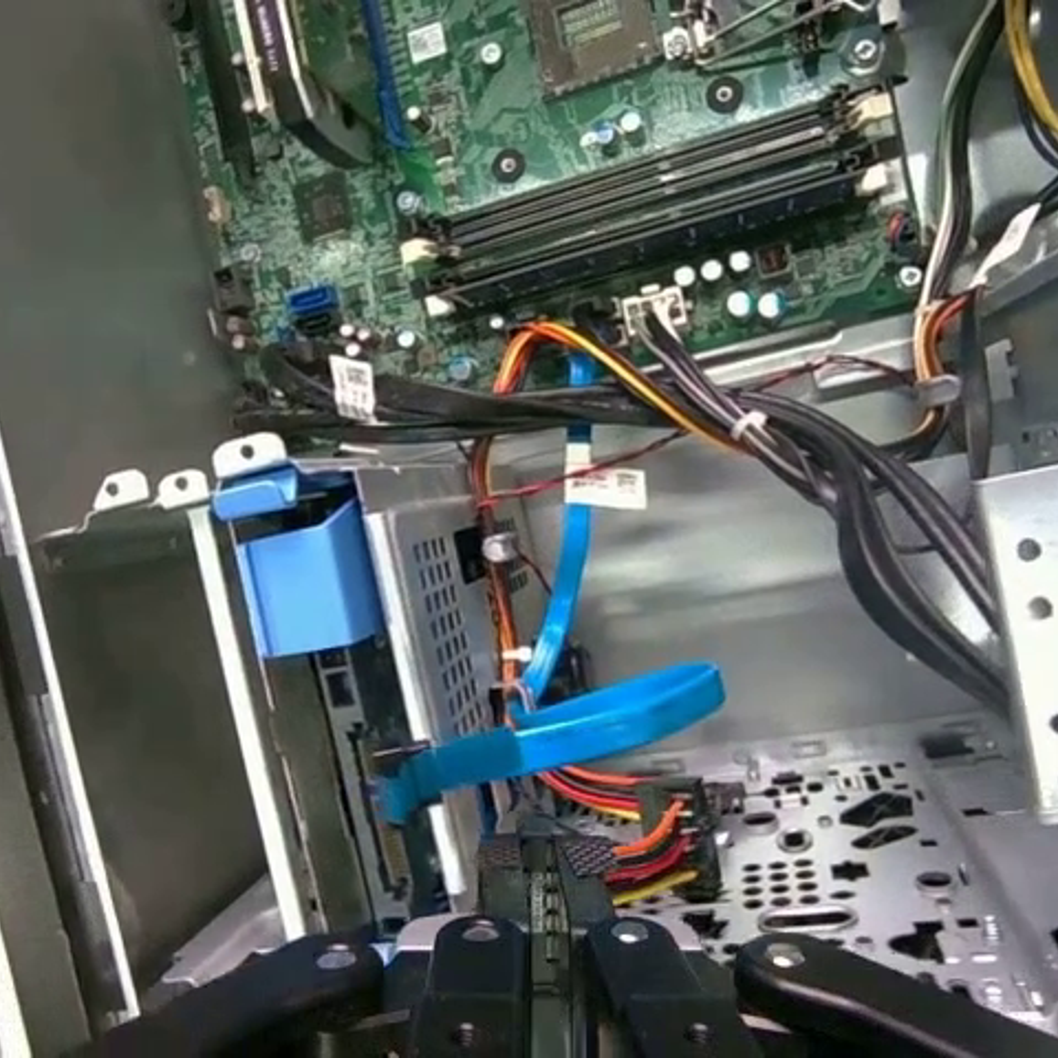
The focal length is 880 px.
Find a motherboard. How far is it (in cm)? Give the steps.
Location: (433, 175)
Edges: (206, 192), (909, 192)
Size in the image = 909 − 206 = 703 px
Physical size ≈ 25.0 cm
Depth = focal length × physical size ÷ size in the image = 880 × 25.0 ÷ 703 = 31.3 cm
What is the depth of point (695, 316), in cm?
29.4
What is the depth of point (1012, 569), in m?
0.147
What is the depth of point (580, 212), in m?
0.296
